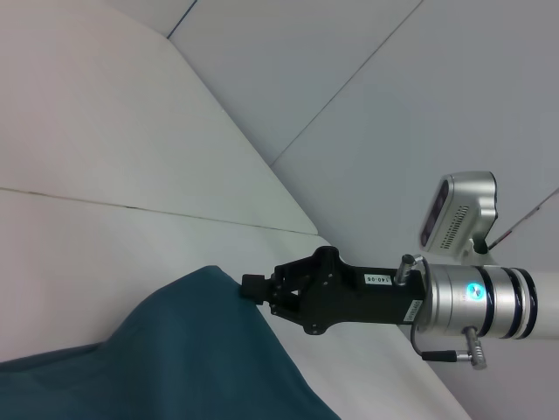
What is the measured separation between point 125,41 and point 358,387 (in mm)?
705

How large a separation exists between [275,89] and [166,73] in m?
0.215

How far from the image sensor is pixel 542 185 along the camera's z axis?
81.9cm

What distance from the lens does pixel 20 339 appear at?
13.28 inches

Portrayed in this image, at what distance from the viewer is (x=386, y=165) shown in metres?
0.942

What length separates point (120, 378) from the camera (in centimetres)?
36.3

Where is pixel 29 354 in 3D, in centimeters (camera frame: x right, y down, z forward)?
(-15.2, 8.8, 33.4)

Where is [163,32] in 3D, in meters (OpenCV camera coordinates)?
(-0.241, -0.396, 1.174)

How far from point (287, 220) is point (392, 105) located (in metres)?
0.283

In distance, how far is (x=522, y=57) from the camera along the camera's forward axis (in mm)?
844

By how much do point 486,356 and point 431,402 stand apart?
0.154m

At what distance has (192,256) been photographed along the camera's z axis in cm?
56.7

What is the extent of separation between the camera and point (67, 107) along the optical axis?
615 millimetres

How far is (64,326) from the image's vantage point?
0.370 meters

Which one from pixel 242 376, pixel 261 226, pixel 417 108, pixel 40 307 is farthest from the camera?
pixel 417 108

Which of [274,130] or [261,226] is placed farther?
[274,130]

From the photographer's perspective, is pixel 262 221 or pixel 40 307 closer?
pixel 40 307

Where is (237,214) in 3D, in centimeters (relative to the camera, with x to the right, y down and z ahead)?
(-5.1, 0.1, 73.9)

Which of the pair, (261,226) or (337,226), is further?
(337,226)

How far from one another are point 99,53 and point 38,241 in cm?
48.7

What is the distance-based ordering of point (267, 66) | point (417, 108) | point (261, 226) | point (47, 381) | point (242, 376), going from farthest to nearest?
point (267, 66), point (417, 108), point (261, 226), point (242, 376), point (47, 381)

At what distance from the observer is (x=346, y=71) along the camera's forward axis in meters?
0.991

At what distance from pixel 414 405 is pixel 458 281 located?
0.303 meters
